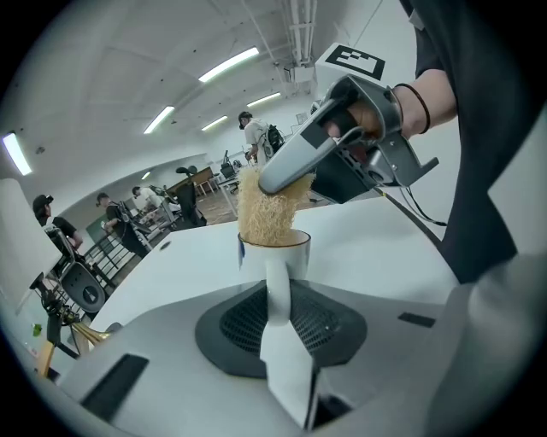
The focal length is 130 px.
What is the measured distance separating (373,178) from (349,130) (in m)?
0.06

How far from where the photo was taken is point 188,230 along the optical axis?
0.52 m

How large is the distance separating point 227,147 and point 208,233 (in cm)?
594.3

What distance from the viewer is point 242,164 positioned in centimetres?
550.7

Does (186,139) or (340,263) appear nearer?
(340,263)

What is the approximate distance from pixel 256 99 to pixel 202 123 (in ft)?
7.97

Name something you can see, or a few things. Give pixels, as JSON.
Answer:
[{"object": "small white cup", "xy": [274, 253]}]

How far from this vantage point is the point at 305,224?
1.007 feet

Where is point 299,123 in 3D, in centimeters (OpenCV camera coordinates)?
(104.2, -397.0, 469.4)

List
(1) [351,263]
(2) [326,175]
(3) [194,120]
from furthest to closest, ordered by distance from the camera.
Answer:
(3) [194,120] > (1) [351,263] > (2) [326,175]

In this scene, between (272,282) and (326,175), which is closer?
(272,282)

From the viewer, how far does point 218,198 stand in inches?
184.93

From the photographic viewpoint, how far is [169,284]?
248mm

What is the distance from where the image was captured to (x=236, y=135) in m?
4.86

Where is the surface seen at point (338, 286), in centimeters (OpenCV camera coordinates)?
(9.2, 10.0, 16.1)

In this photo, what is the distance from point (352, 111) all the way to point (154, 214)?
4131 mm

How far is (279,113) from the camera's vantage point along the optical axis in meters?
4.50

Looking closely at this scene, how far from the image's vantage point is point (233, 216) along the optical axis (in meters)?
2.71
